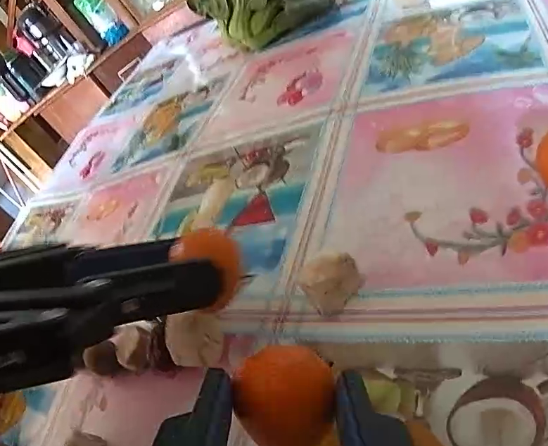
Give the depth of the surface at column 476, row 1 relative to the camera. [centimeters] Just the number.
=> 30.1
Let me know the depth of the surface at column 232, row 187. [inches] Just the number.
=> 11.2
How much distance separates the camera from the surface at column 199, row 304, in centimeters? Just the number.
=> 15.6
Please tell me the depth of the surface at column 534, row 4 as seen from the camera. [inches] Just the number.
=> 10.2
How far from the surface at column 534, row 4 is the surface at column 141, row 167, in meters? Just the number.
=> 0.370
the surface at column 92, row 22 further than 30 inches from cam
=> Yes.
